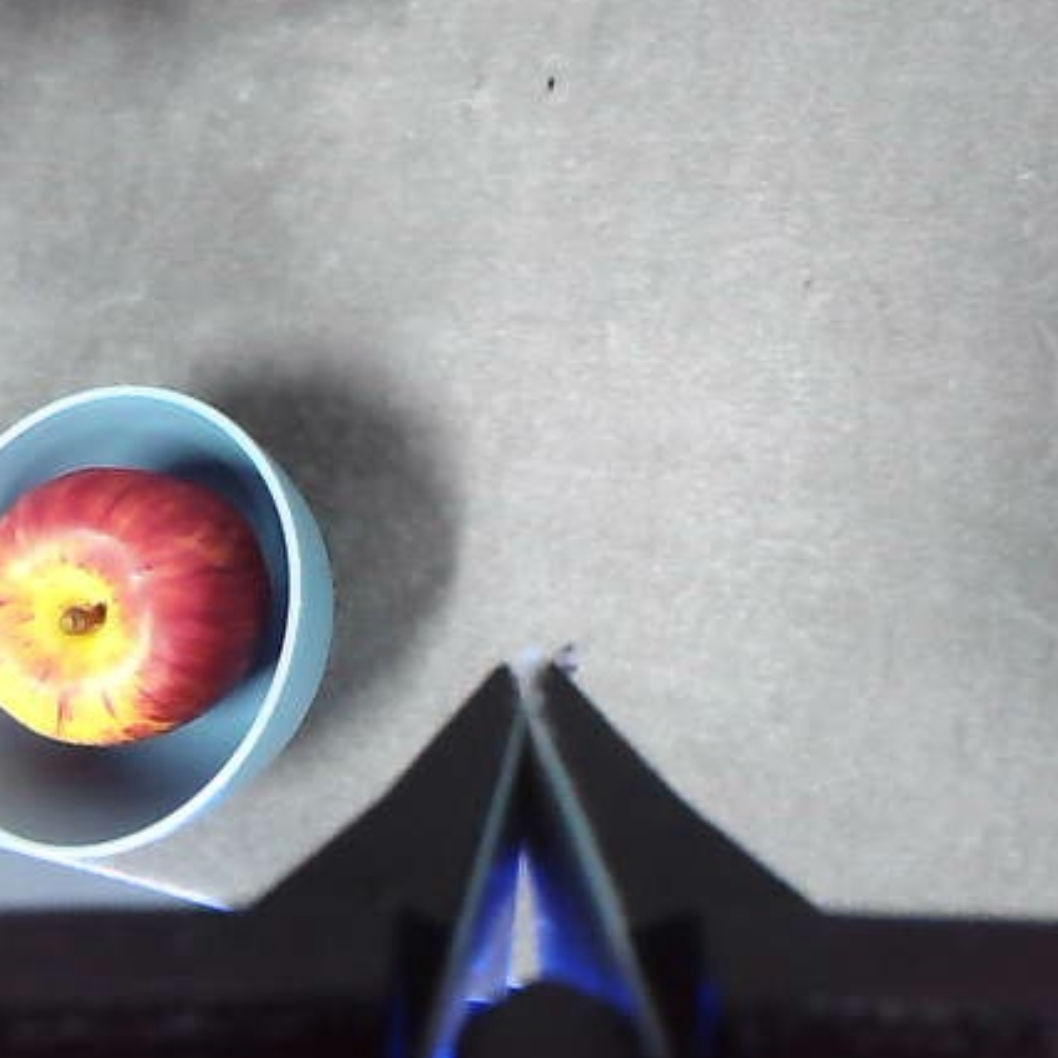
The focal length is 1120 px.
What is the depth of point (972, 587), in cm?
28.1
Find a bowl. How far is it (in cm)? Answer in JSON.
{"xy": [45, 795], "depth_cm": 29.4}
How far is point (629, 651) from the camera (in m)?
0.302
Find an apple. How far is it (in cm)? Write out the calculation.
Location: (117, 592)
Endpoints: (114, 468), (114, 741)
Size in the image = 741 - 468 = 273 px
Actual size ≈ 7.0 cm
Distance from the camera = focal length · actual size / size in the image = 1120 · 7.0 / 273 = 28.7 cm
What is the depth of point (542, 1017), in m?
0.072
